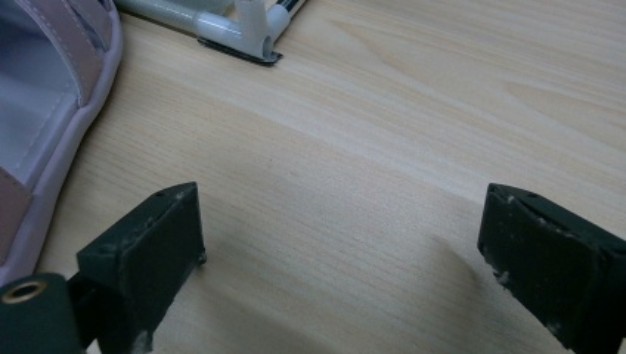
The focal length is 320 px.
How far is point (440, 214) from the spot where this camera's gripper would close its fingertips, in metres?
0.037

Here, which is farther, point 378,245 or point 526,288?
point 378,245

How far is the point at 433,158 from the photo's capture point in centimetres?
12.4

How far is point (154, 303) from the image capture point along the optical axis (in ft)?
0.214

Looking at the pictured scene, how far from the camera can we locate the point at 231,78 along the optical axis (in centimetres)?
14.0

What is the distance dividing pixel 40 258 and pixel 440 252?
129 mm

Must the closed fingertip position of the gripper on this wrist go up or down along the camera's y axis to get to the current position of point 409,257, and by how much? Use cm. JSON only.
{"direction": "down", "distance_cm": 1.8}

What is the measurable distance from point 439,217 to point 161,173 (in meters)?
0.101

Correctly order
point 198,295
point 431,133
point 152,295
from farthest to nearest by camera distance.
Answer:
1. point 431,133
2. point 198,295
3. point 152,295

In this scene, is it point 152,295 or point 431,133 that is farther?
point 431,133

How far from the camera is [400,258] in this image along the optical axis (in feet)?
0.344

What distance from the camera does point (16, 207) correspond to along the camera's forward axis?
91 millimetres

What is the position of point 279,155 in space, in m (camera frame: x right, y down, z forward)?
(-0.012, -0.008, 0.122)

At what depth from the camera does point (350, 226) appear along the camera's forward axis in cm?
11.0

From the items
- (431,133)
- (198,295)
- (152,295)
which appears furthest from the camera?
(431,133)

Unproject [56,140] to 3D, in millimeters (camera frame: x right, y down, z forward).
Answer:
(-86, -13, 108)

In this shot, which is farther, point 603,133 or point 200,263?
point 603,133

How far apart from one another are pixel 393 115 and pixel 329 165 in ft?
0.122

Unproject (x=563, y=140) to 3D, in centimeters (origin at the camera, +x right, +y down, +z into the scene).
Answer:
(10.4, -1.5, 13.1)

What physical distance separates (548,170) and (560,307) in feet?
0.251

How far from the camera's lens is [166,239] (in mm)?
69

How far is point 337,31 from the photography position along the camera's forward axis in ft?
0.518

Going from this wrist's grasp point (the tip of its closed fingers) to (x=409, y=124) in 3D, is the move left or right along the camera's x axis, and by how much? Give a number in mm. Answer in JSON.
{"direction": "right", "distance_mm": 31}

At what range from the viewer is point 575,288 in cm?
6.3

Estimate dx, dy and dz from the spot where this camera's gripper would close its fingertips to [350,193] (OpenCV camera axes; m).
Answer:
(0.005, -0.002, 0.003)

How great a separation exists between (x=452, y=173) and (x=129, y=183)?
119 millimetres

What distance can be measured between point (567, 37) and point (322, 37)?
127 mm
